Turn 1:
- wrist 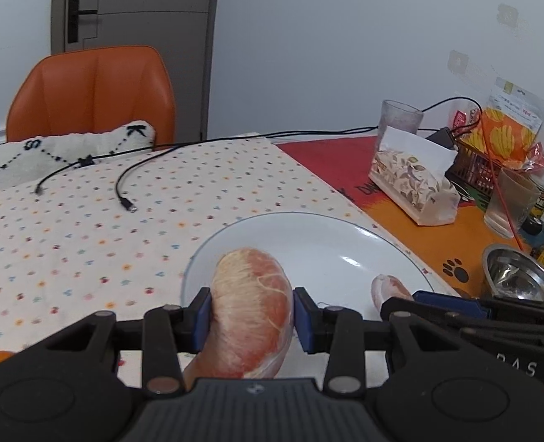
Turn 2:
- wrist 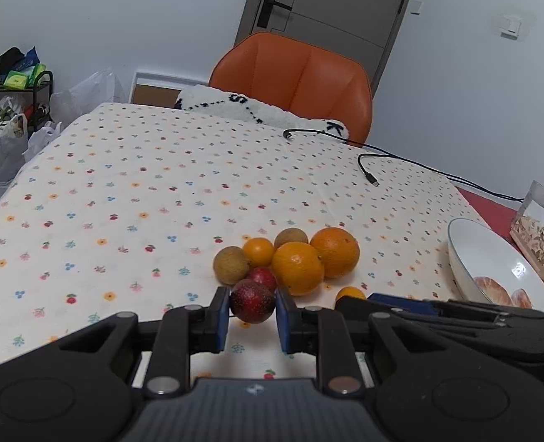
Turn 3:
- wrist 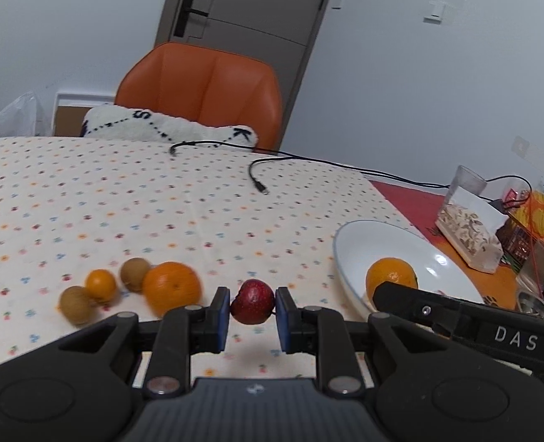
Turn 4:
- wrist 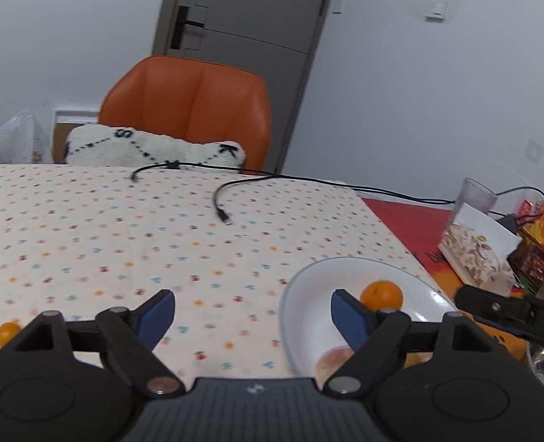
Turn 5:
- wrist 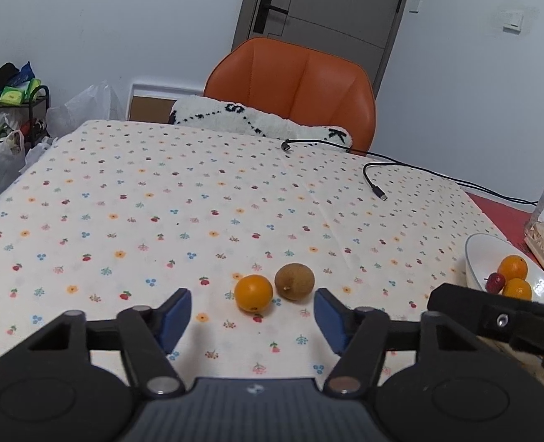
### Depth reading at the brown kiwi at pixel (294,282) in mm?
Approx. 205 millimetres.

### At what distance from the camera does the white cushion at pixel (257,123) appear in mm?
Approx. 748 millimetres.

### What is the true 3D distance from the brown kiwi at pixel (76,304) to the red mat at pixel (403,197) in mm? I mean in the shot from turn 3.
Approx. 631 millimetres.

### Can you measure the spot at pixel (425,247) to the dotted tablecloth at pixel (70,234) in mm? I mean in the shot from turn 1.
Approx. 418 millimetres.

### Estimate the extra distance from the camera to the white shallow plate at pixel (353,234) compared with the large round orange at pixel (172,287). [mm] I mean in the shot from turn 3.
Approx. 140 millimetres.

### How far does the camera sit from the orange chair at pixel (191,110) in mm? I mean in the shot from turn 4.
Approx. 801 millimetres.

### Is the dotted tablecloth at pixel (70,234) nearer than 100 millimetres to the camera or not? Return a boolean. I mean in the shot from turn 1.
False

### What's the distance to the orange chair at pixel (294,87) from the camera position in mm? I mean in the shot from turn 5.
Approx. 827 millimetres.

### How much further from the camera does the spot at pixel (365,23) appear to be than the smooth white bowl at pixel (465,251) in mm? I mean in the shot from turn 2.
Approx. 1097 millimetres.

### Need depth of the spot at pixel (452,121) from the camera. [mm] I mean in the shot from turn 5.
Approx. 1110 millimetres.

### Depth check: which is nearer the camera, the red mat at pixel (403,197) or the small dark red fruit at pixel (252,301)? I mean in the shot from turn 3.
The small dark red fruit.

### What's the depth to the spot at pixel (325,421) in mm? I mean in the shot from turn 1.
Approx. 49 millimetres.

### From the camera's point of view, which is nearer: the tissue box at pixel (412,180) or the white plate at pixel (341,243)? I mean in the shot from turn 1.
The white plate.

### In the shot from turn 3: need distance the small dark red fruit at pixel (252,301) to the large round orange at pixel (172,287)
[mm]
Approx. 82 millimetres.

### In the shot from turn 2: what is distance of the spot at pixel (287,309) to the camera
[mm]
Approx. 118 millimetres.

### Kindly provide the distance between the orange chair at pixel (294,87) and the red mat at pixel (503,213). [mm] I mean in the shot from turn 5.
Approx. 644 millimetres.

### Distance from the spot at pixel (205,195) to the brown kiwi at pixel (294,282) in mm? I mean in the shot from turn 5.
Approx. 140 millimetres.

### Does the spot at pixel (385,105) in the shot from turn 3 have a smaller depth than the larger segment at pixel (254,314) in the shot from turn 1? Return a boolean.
False

